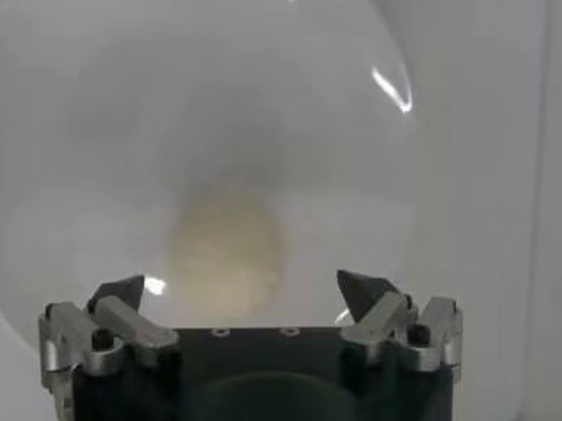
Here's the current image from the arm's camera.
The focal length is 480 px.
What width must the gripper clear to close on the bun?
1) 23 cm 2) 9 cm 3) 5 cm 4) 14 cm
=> 2)
